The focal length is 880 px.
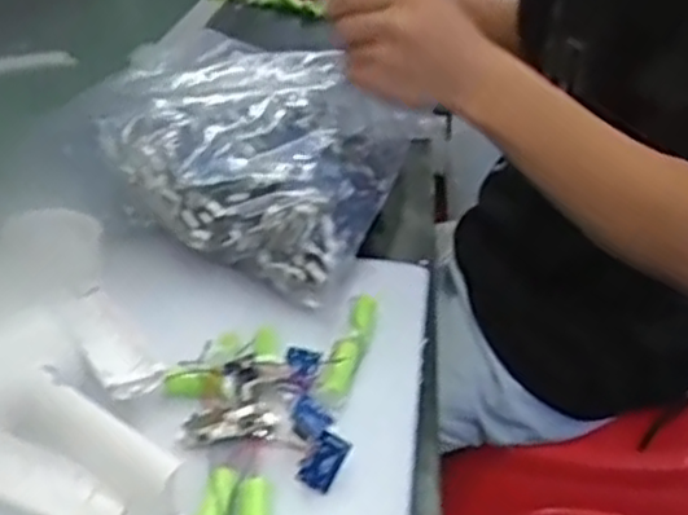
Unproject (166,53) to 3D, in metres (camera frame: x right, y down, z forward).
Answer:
(-0.172, -0.198, 0.849)

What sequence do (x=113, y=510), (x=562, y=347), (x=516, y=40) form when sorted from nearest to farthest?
(x=113, y=510), (x=562, y=347), (x=516, y=40)

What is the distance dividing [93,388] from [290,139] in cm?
29.7

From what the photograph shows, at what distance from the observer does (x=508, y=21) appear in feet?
3.822

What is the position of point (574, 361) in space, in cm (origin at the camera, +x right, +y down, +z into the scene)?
(22.9, 10.4, 87.5)

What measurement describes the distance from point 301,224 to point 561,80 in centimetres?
41.0

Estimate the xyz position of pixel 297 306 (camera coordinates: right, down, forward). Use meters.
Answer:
(-0.031, 0.033, 0.586)

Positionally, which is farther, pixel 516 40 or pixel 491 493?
pixel 516 40

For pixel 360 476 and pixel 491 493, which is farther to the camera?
pixel 491 493

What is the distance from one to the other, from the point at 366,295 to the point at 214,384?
0.485ft

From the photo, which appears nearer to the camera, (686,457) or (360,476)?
(360,476)

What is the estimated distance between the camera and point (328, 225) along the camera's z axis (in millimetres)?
574

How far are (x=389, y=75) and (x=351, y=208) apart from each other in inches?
3.98

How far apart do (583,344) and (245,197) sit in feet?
1.422

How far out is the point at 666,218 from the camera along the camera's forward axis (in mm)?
640

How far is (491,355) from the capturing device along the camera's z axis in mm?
878

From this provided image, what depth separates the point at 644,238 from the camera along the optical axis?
0.651 m

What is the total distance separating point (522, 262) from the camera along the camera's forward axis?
2.723ft

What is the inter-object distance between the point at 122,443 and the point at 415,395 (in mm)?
175

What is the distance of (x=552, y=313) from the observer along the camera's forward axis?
2.784ft

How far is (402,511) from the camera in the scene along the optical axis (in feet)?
1.391

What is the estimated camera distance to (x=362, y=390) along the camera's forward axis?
49.8cm

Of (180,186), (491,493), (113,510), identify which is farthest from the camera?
(491,493)
